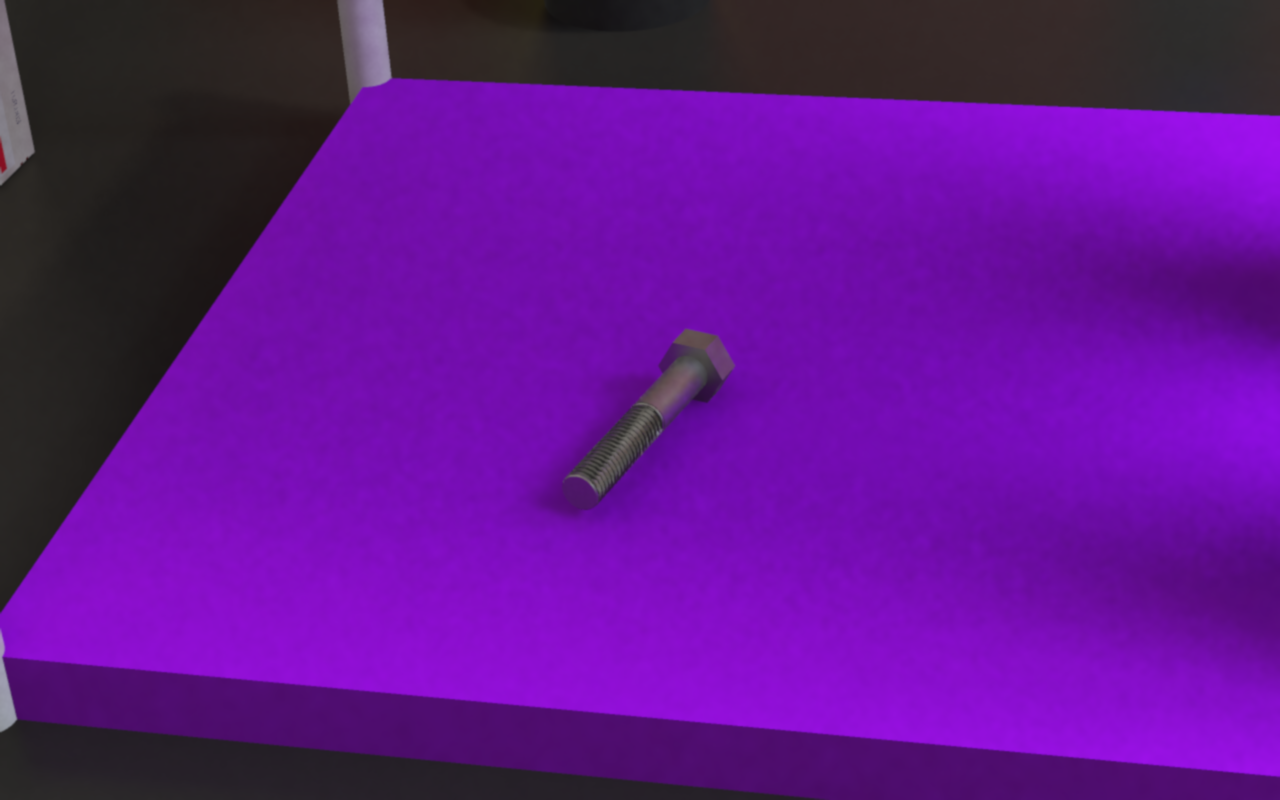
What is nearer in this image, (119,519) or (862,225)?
(119,519)

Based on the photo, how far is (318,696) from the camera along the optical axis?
1.451 feet

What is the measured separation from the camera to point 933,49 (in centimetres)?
68.1

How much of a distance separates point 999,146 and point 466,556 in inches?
7.66

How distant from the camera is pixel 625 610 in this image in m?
0.46

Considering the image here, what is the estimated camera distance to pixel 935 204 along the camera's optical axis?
22.72 inches

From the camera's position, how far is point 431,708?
438 mm

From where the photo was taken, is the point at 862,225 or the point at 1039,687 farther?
the point at 862,225

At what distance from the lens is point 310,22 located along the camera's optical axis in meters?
0.72

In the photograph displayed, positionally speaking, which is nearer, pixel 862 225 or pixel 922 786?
pixel 922 786

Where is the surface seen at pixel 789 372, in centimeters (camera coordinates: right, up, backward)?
(3.0, 0.6, -52.0)

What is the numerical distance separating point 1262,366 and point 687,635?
0.14m

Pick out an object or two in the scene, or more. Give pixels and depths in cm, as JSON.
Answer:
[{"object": "bolt", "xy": [653, 412], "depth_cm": 49.2}]

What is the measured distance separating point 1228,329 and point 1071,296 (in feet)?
0.11

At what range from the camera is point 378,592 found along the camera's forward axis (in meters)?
0.46

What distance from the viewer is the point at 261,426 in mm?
513

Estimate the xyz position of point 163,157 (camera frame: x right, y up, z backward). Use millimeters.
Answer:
(-121, 62, -650)

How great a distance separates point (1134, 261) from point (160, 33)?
0.30 m
